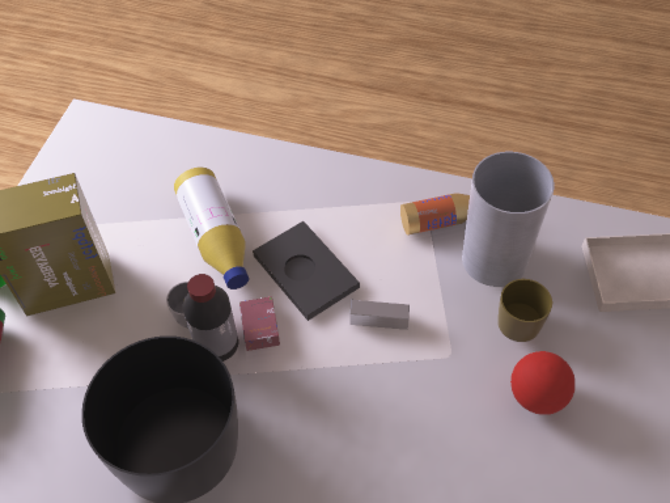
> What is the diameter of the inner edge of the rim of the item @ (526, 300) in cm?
6 centimeters
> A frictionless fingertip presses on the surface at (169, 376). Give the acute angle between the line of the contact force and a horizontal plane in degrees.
6°
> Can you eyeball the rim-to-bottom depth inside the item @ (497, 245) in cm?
15 centimeters
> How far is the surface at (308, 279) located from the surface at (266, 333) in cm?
10 centimeters
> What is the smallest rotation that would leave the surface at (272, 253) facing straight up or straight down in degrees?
0°
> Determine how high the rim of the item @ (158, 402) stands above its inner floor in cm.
11 centimeters
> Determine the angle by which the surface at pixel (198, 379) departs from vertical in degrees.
7°
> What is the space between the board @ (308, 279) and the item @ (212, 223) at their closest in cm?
1 centimeter
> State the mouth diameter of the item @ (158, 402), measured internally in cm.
15 centimeters
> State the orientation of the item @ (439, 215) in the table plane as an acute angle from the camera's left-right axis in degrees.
14°
